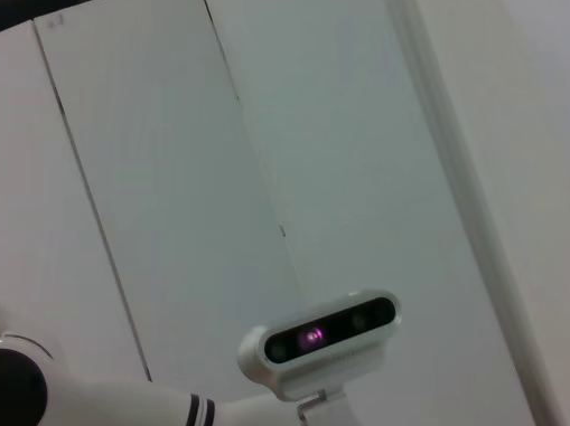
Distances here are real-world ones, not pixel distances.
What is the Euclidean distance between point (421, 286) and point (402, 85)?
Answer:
0.38 metres
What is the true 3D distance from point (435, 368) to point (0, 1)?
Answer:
2.03 metres
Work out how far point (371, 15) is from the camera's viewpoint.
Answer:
1.25 metres
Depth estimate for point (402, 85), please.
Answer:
1.25 metres
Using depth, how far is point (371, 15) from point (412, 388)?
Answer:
0.70 metres
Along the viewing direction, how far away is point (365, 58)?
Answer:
1.26 metres
